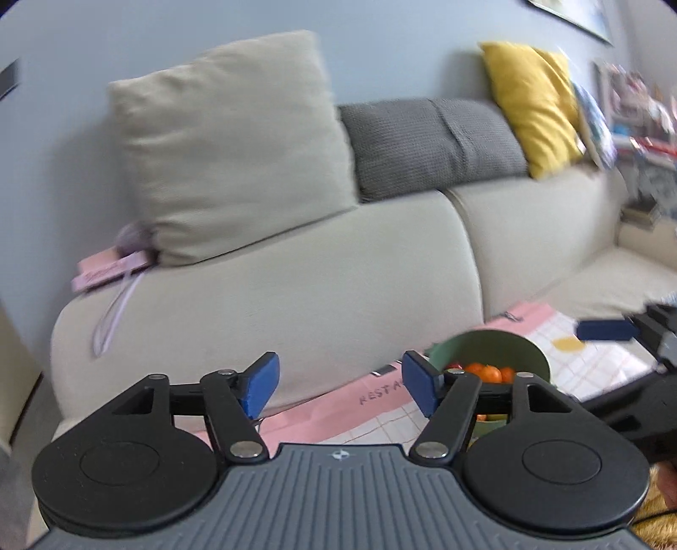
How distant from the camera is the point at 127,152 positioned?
469mm

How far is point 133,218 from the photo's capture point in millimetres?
588

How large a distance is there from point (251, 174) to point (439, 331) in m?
0.485

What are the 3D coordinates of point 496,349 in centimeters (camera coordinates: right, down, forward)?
(26.7, 11.5, 48.8)

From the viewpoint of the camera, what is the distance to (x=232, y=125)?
498 millimetres

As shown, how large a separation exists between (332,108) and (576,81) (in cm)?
102.1

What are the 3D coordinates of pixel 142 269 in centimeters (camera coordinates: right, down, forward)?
(-40.6, -2.5, 55.3)

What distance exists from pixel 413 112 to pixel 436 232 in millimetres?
284

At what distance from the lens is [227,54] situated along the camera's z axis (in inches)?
18.14

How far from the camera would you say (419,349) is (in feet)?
2.048

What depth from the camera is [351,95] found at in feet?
2.167

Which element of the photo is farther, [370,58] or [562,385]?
[370,58]

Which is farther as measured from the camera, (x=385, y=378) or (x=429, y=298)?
(x=429, y=298)

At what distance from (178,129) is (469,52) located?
83.0 cm

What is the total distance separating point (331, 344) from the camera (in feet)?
1.878

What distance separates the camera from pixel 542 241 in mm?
703

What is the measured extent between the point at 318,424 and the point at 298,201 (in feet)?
1.314

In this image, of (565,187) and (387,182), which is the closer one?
(387,182)

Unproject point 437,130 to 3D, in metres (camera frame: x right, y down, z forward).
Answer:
(0.215, -0.340, 0.629)

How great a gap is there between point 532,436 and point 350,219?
22.75 inches

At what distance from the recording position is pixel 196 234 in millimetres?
527

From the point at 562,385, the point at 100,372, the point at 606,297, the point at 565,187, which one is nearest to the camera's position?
the point at 562,385

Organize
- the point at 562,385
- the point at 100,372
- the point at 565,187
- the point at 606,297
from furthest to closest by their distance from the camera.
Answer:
the point at 565,187
the point at 606,297
the point at 100,372
the point at 562,385
